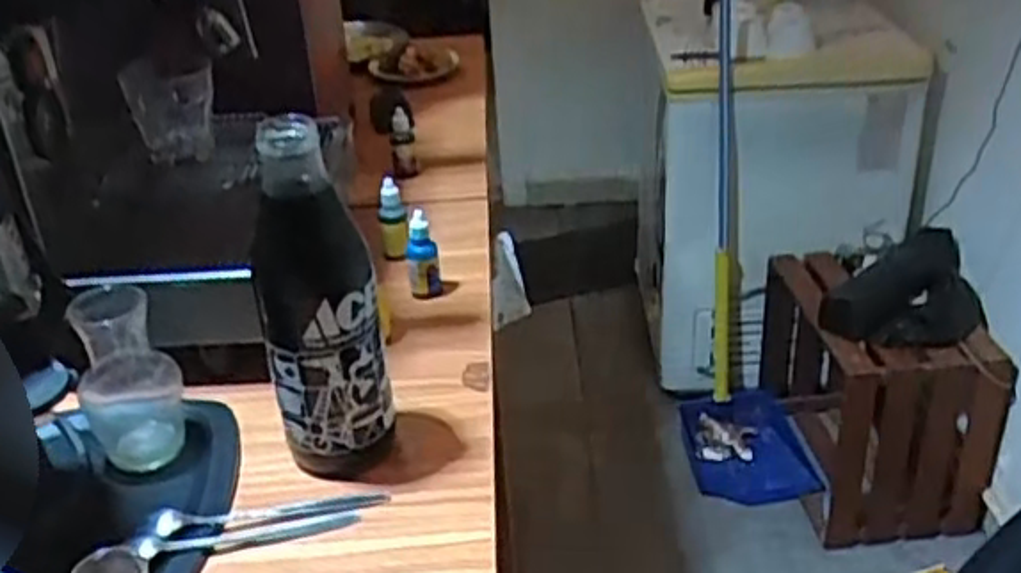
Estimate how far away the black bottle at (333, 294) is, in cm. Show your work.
Edges: (287, 113), (347, 477)
True span ≈ 26.6 cm
Apparent span = √((347 − 287)² + (477 − 113)²) = 369 px
Focal length ≈ 1030 px
Depth = focal length × true span / apparent span = 1030 × 26.6 / 369 = 74.2 cm
